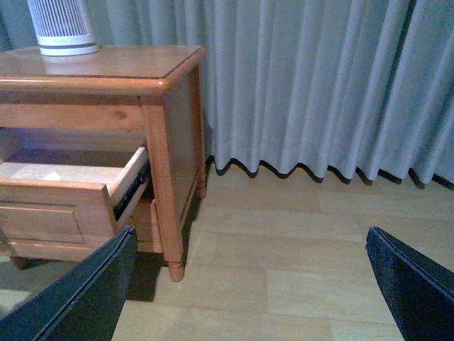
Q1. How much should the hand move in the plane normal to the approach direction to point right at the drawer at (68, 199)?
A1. Left: 0.222 metres, down: 0.149 metres

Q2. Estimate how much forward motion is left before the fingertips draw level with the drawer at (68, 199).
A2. 0.233 metres

